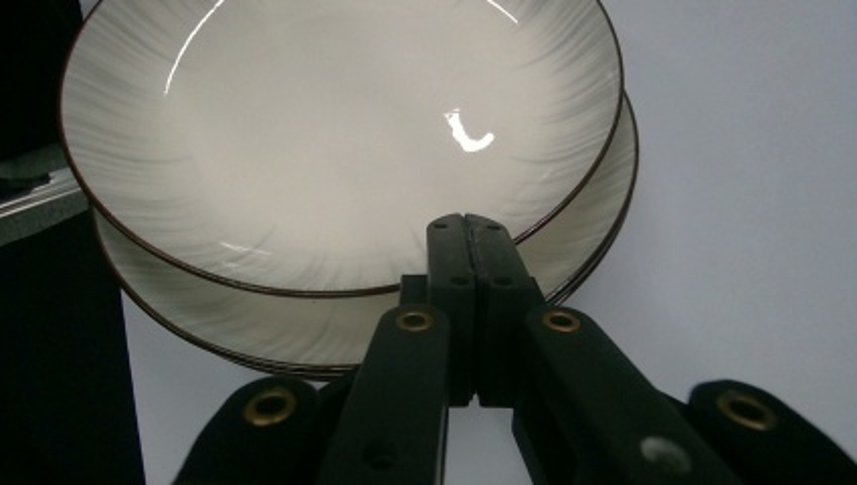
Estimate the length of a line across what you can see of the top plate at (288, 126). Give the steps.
Physical size ~ 18.1 cm
Opposite edges: (67, 147), (605, 147)
Size in pixels = 605 - 67 = 538 px
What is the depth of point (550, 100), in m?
0.174
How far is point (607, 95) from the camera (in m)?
0.154
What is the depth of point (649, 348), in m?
0.139
